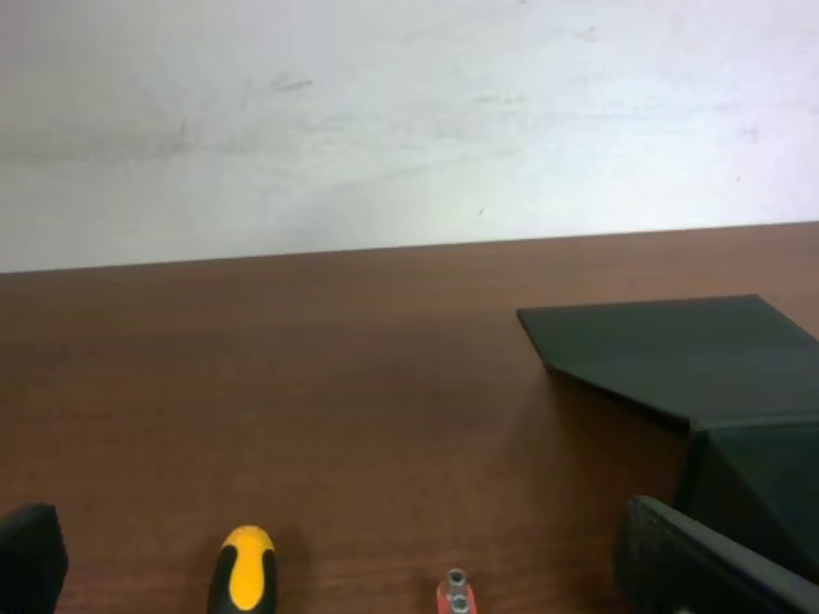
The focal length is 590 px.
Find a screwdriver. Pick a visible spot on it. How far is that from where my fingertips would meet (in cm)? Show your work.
Where the fingertips would meet: pixel (336, 531), depth: about 9.5 cm
Screwdriver: pixel (243, 589), depth: about 24.5 cm
Ahead = object depth - fingertip depth = 24.5 - 9.5 = 15.0 cm
Right of the fingertips: about -4.1 cm
Down from the fingertips: about 7.8 cm
Distance = sqrt(ahead^2 + right^2 + down^2) = sqrt(15.0^2 + (-4.1)^2 + 7.8^2) = 17.4 cm
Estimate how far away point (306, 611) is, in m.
0.266
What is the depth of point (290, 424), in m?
0.382
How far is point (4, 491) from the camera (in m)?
0.341
